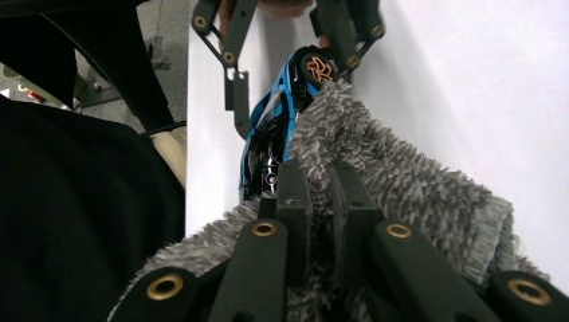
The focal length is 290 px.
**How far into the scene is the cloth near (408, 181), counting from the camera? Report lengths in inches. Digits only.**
4

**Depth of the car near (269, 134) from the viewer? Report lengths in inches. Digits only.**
5

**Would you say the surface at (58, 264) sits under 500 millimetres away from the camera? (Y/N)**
Y

